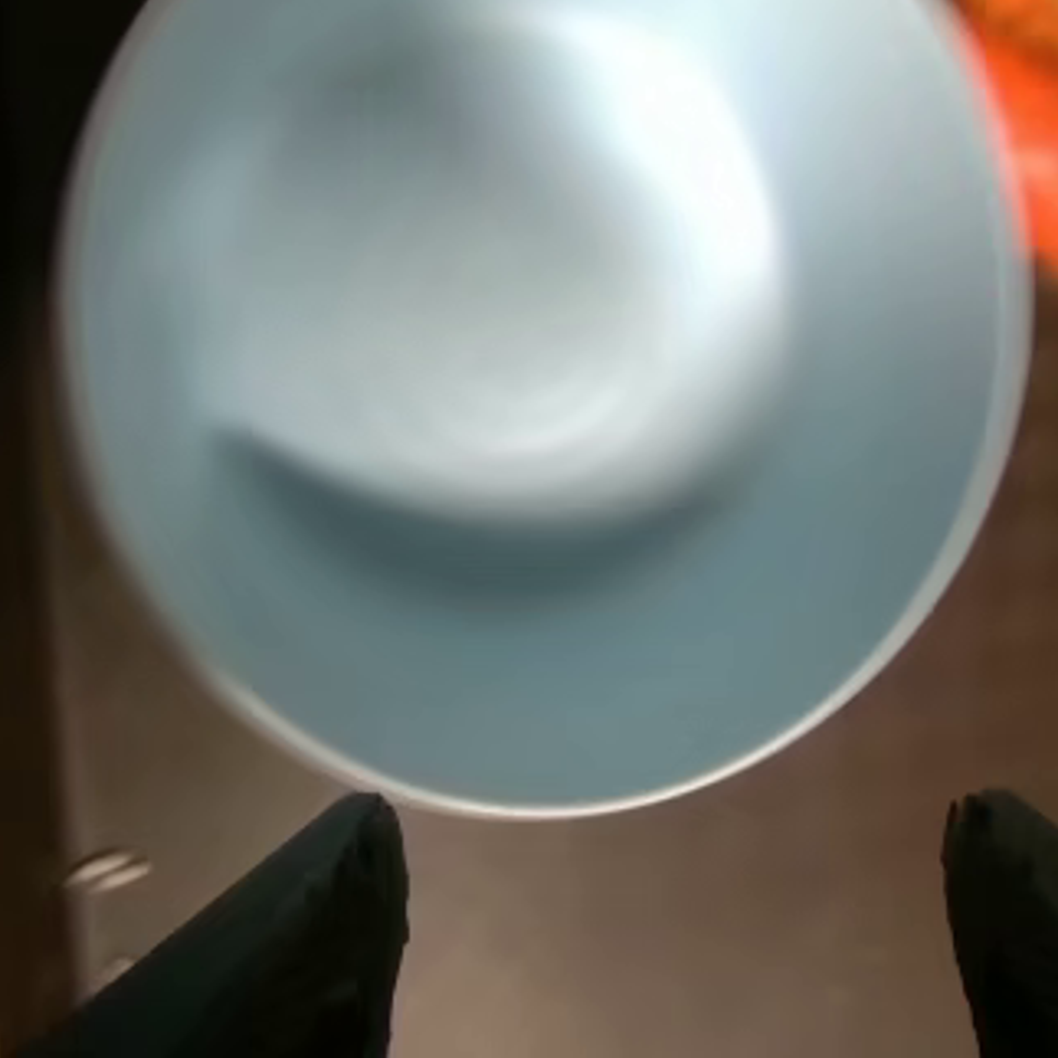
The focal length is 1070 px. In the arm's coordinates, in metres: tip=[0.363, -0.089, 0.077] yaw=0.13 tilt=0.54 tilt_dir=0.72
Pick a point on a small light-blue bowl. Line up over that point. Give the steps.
Small light-blue bowl: at (525, 342)
Spot straight below the gripper: (471, 636)
Offset right in the image ≈ 0.014 m
Offset up in the image ≈ 0.041 m
Image right, in the arm's axes = (cos(yaw), sin(yaw)) = (cos(0.13), sin(0.13)) = (0.992, 0.130)
Image up, in the arm's axes = (-sin(yaw), cos(yaw)) = (-0.130, 0.992)
Move = offset right * image right + offset up * image up = 0.014 * (0.992, 0.130) + 0.041 * (-0.130, 0.992) = (0.009, 0.042) m
New position = tip + move = (0.363, -0.089) + (0.009, 0.042) = (0.372, -0.047) m
Distance to move = sqrt(0.009^2 + 0.042^2) = 0.043 m
Already lined up (within 0.02 m)? 0.043 >= 0.02, so no
